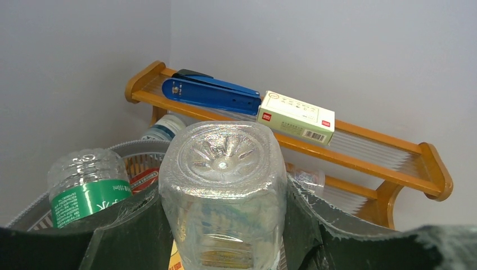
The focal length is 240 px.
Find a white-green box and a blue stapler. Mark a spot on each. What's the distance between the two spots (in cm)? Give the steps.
White-green box: at (292, 116), depth ≈ 35.0 cm
Blue stapler: at (193, 88), depth ≈ 38.0 cm
Difference in the image plane ≈ 15.6 cm
Depth difference = 38.0 − 35.0 = 3.0 cm
Total distance = √(difference in the image plane² + depth difference²) = √(15.6² + 3.0²) = 15.9 cm
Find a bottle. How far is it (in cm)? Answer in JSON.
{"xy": [88, 182], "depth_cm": 19.7}
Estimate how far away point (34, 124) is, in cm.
32.8
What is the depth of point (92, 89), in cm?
39.3
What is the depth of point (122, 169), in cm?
22.4
